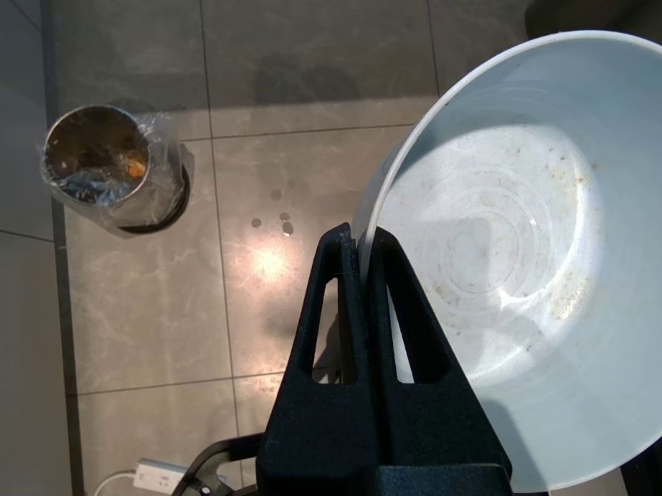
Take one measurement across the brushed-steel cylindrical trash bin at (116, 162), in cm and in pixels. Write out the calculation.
Actual span ≈ 22.8 cm
Endpoints: (107, 227), (125, 111)
Apparent span = √((125 − 107)² + (227 − 111)²) = 117 px
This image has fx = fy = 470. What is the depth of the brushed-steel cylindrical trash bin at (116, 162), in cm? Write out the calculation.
Depth = focal length × actual span / apparent span = 470 × 22.8 / 117 = 91.6 cm
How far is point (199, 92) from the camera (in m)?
1.155
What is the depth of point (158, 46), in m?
1.148
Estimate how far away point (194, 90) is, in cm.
115.4
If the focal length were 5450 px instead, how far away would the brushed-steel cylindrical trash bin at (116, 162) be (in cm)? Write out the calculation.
Depth = focal length × actual span / apparent span = 5450 × 22.8 / 117 = 1062.1 cm
